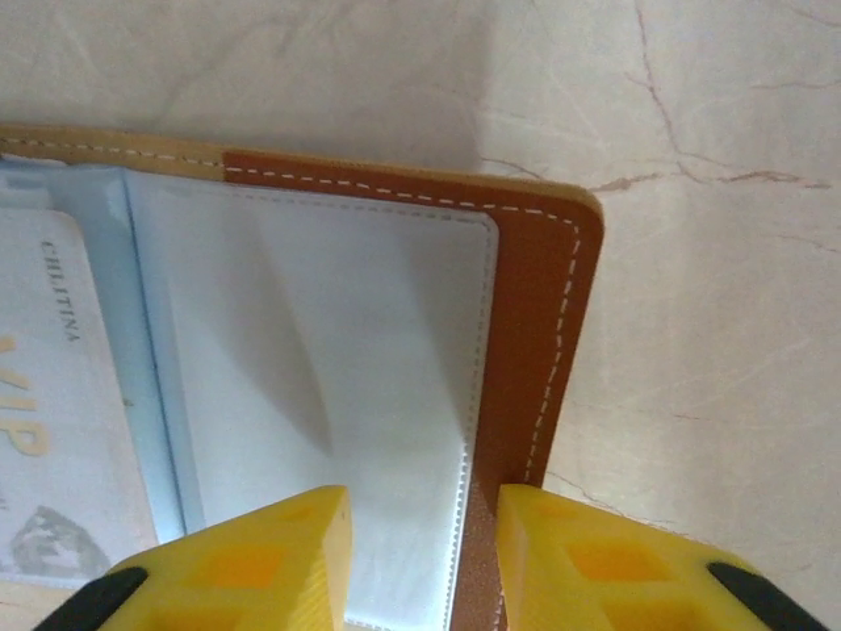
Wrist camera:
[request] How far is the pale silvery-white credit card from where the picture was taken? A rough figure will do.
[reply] 106 mm
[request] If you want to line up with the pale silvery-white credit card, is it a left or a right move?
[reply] left
